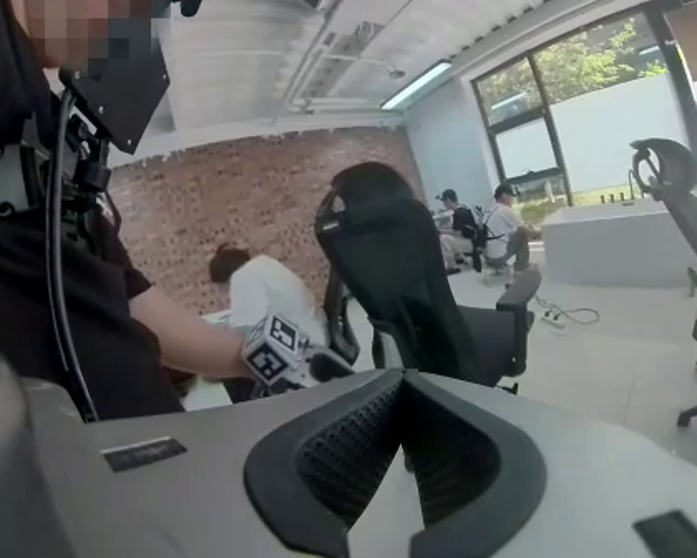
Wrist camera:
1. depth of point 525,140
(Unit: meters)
3.392 m.
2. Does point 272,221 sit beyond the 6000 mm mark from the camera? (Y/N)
N.
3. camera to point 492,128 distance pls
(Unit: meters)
3.831 m.
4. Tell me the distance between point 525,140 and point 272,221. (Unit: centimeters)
484.1 cm.
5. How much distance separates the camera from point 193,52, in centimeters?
209.0 cm.
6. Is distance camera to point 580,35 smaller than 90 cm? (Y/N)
N.
